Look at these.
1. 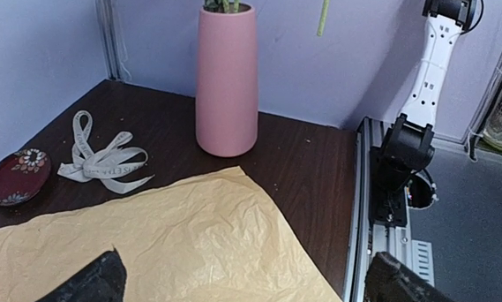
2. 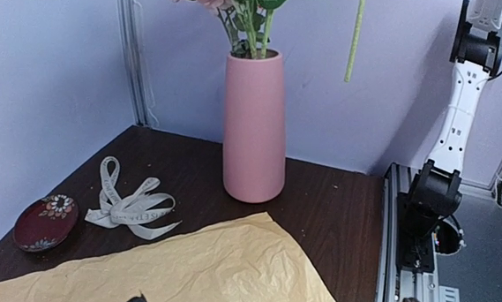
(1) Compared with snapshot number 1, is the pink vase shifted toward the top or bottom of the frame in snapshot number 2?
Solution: bottom
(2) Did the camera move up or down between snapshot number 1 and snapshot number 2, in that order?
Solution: up
